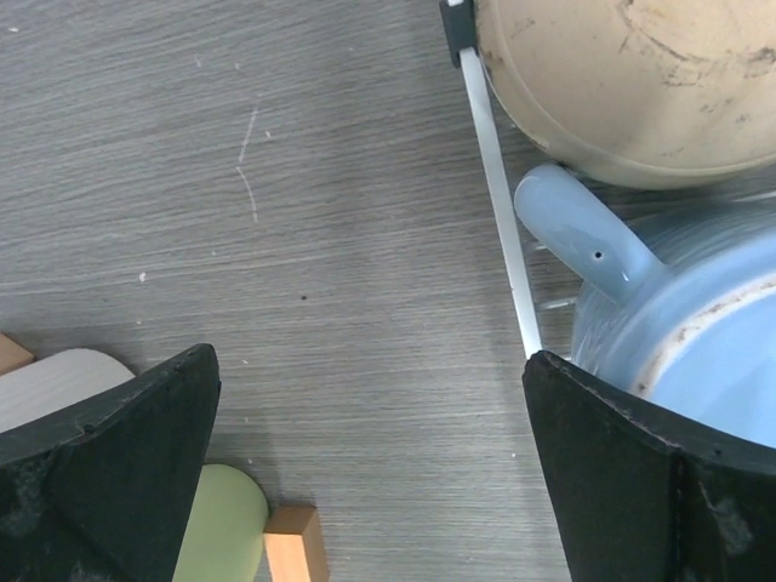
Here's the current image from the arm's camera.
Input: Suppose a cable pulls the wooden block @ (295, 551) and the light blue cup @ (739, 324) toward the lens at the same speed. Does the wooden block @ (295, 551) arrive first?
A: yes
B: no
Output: B
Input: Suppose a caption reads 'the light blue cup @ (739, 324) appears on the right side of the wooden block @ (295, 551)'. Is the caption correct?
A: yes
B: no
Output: A
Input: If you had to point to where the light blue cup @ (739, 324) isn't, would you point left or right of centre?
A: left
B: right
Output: A
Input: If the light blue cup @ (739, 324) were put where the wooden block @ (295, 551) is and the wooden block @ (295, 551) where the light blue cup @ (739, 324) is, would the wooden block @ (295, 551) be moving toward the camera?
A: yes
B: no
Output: A
